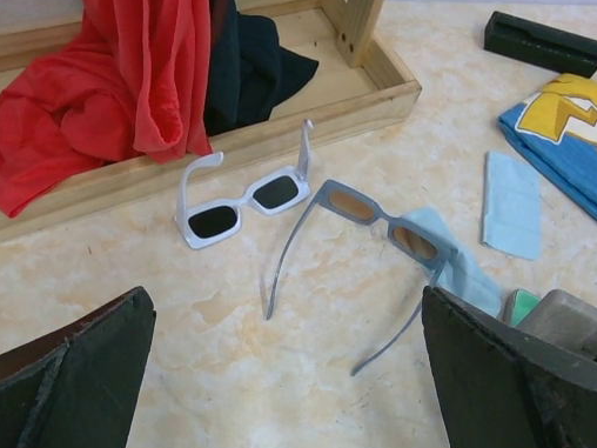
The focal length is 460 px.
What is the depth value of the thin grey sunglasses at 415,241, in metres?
I'd estimate 0.484 m.
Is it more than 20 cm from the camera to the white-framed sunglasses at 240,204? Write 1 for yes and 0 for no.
1
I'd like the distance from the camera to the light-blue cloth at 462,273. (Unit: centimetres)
Estimated at 46.4 cm.
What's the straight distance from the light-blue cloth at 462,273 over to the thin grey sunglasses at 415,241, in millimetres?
It's about 56 mm.
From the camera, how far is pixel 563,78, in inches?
The depth is 25.8 in.
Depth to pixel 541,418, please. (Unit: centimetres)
7.9 cm, roughly.
